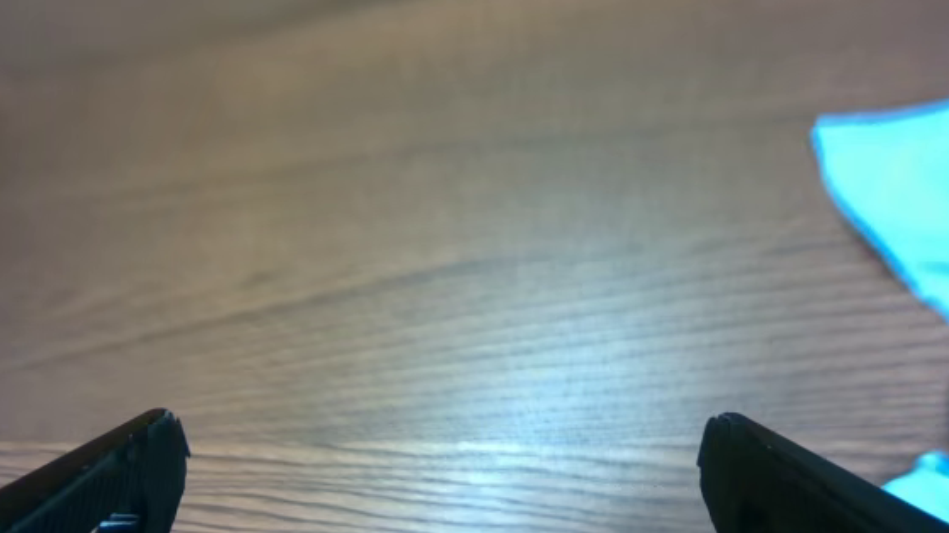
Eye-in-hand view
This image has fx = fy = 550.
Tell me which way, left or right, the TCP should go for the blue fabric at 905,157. Confirmed: right.
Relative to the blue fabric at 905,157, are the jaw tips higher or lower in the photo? The jaw tips are lower in the photo.
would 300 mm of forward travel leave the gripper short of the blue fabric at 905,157 No
